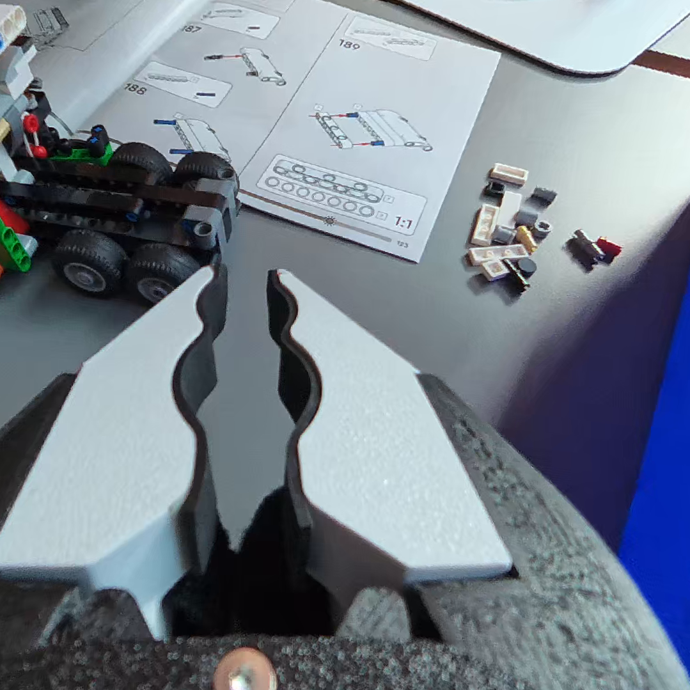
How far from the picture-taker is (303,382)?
0.329ft

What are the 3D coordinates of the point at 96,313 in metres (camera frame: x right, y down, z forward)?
(-0.106, -0.014, 0.203)

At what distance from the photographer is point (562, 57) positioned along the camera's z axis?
322 millimetres

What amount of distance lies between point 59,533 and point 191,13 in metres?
0.354

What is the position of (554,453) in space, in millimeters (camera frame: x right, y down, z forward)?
(70, 37, 198)

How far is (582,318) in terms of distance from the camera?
0.230m

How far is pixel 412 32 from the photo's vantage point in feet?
1.074

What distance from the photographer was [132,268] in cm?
18.6

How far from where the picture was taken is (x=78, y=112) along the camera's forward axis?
25.1 centimetres

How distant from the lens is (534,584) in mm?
68

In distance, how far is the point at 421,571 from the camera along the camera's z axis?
0.219 feet

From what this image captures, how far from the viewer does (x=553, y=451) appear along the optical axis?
0.198 metres

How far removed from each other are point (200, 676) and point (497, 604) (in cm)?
3.5

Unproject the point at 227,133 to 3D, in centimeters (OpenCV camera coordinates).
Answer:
(-6.4, -11.3, 26.3)
